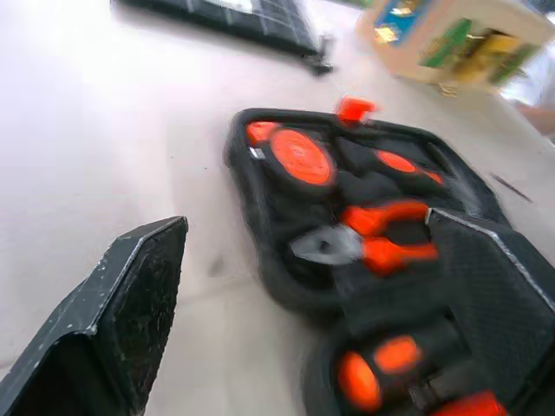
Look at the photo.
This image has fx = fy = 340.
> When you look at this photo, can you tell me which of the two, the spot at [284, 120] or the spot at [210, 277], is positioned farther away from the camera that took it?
The spot at [284, 120] is farther.
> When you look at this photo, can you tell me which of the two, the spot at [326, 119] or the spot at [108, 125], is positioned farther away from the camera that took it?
The spot at [326, 119] is farther.
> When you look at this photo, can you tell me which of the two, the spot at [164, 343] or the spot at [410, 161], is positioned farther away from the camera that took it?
The spot at [410, 161] is farther.
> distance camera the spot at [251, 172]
I'd estimate 20.3 cm.
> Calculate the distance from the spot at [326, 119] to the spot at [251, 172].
About 9.1 cm apart.
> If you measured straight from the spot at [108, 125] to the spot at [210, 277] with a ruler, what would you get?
~11.3 cm
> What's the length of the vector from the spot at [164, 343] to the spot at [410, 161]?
About 24.8 cm, straight-line.
